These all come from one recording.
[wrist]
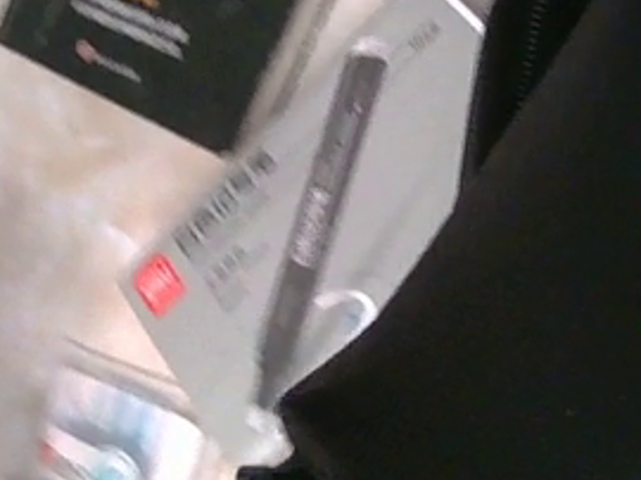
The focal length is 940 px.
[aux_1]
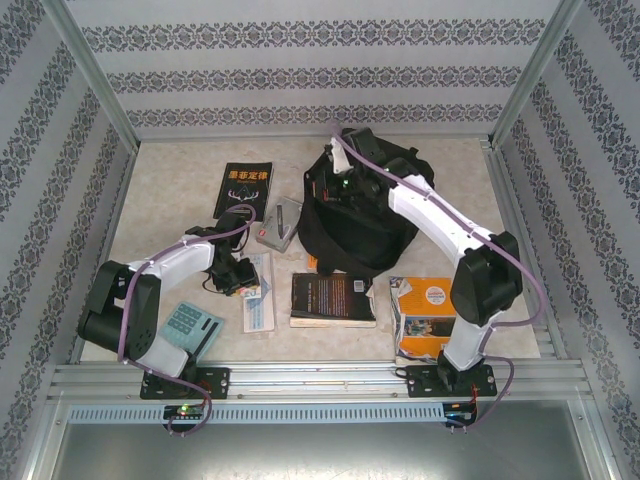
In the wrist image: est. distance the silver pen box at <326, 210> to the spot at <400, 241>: 0.028 m
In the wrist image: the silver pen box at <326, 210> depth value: 0.299 m
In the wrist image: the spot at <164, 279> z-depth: 0.324 m
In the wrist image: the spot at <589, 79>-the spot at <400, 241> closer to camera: The spot at <589, 79>
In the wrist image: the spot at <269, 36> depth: 0.324 m
